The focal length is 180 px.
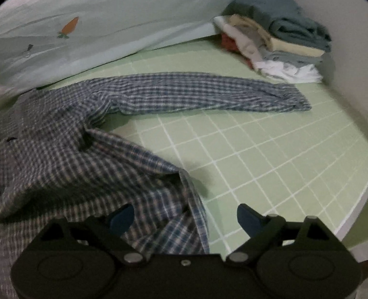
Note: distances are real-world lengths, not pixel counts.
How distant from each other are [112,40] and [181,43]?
0.773ft

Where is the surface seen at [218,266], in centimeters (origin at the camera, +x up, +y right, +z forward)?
(-3.8, 1.1, 4.9)

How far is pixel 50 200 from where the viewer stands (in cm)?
18.0

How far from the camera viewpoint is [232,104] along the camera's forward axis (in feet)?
0.949

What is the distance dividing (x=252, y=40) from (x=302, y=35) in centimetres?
14.0

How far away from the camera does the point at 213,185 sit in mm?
214

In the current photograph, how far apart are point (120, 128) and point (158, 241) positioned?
7.29 inches

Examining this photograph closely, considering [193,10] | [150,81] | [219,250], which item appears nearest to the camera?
[219,250]

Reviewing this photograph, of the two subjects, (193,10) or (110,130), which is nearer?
(110,130)

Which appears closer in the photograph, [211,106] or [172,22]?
[211,106]

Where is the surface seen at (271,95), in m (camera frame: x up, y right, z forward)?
(0.114, 0.182, 0.335)

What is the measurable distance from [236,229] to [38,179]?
0.764ft

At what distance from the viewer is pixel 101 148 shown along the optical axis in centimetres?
22.9

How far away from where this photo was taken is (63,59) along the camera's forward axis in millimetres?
361

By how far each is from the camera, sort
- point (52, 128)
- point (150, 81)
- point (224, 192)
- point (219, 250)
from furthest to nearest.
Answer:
point (150, 81) → point (52, 128) → point (224, 192) → point (219, 250)

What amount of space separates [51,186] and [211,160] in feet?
0.655

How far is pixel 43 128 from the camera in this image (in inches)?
10.22

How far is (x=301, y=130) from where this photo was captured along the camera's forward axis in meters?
0.281

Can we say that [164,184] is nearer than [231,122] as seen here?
Yes

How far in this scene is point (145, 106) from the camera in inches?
10.67

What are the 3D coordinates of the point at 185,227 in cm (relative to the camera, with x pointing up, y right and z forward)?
(-7.6, 0.1, 16.5)

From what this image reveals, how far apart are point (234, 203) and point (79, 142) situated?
0.735 ft

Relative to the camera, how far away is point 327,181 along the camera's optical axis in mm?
214
